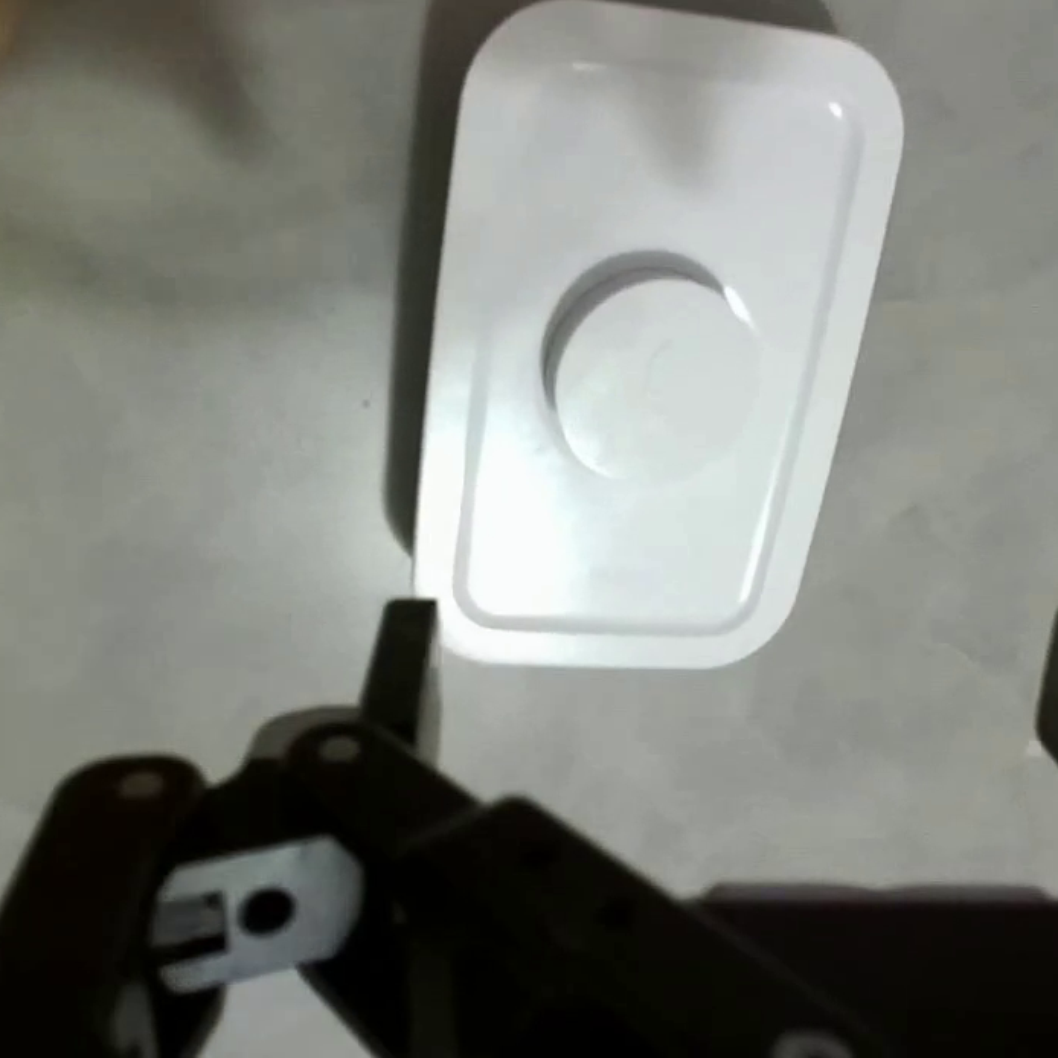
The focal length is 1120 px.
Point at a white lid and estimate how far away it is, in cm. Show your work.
Position in the image: (680, 141)
Edges: (436, 315), (849, 376)
Apparent span = √((849 − 436)² + (376 − 315)²) = 417 px
Actual span ≈ 10.6 cm
Distance = focal length × actual span ÷ apparent span = 1120 × 10.6 ÷ 417 = 28.5 cm
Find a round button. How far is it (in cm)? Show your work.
Position in the image: (653, 359)
Edges: (548, 375), (756, 375)
Apparent span = 756 − 548 = 208 px
Actual span ≈ 5.1 cm
Distance = focal length × actual span ÷ apparent span = 1120 × 5.1 ÷ 208 = 27.5 cm
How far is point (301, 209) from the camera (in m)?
0.275
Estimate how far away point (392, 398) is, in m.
0.297
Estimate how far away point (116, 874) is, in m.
0.095
